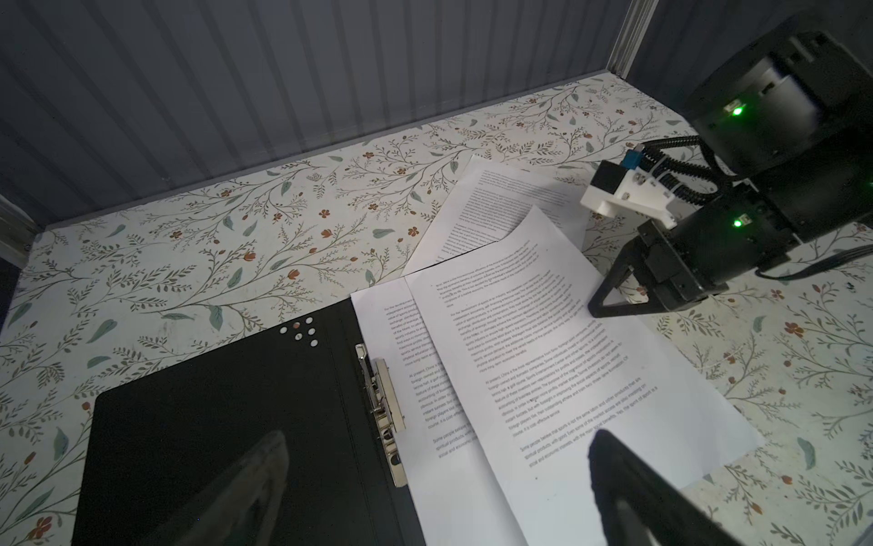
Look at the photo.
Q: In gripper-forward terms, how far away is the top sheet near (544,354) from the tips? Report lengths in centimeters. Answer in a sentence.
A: The top sheet near (544,354) lies ahead of the gripper tips, along the gripper axis, by 20.5 cm.
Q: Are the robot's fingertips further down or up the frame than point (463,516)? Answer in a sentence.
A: In the frame, the robot's fingertips appear further up.
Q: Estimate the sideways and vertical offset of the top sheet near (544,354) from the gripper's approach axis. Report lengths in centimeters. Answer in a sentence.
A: Aligning the claw with the top sheet near (544,354) in the gripper's own frame takes 12.3 cm to the right and 14.1 cm down.
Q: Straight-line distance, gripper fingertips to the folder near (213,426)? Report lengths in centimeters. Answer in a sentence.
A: From the end effector fingertips to the folder near (213,426) it is 32.2 cm.
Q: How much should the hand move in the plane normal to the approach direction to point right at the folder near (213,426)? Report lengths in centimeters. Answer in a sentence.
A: To center the folder near (213,426) on the tool axis, the gripper moves 22.1 cm to the left and 17.8 cm down.
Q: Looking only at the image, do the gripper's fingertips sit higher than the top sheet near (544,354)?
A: No.
